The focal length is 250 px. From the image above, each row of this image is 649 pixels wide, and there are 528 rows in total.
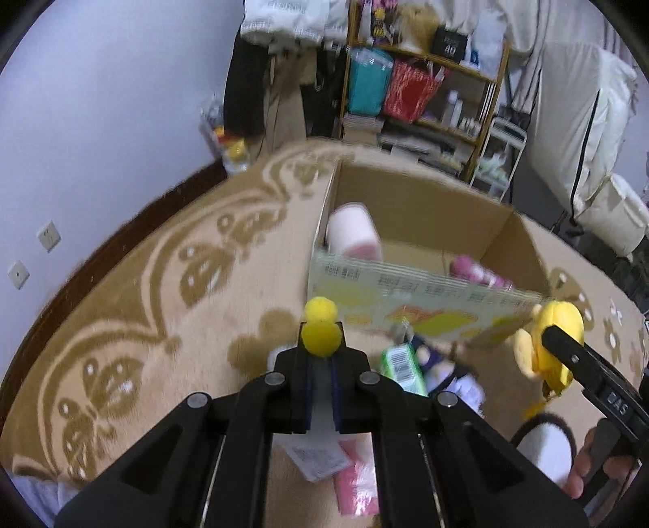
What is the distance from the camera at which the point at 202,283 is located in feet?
0.938

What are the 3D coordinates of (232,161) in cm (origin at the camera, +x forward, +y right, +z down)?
(111.0, -43.7, -50.9)

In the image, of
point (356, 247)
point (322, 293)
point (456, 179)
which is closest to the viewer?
point (322, 293)

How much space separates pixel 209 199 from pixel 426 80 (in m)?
0.944

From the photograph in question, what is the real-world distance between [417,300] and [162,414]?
25.1cm

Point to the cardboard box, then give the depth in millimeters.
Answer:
[426, 284], 174 millimeters

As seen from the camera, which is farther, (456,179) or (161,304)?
(456,179)

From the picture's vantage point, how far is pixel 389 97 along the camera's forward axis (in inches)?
34.40

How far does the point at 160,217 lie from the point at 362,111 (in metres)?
1.070

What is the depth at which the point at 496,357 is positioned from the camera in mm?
239

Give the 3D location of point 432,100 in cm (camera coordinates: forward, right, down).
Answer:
(93.5, 54.1, -79.8)

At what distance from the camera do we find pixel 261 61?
2.510 feet

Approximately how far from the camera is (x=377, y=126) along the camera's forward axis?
1021 millimetres

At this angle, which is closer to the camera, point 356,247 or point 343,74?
point 356,247

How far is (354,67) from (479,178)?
2.682 ft

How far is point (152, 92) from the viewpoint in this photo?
658 millimetres

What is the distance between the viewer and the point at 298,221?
0.357m

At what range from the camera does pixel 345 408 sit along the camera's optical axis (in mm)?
68
